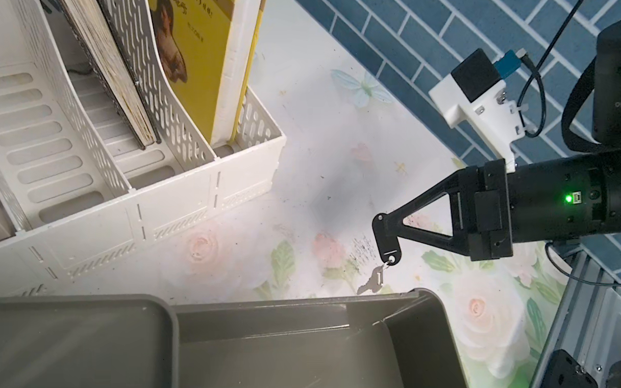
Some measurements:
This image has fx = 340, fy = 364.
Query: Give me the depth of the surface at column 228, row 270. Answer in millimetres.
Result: 370 mm.
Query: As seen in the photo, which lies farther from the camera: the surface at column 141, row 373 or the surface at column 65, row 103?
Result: The surface at column 65, row 103.
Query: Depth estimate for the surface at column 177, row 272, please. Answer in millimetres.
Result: 352 mm.
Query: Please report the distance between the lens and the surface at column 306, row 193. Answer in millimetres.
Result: 461 mm.
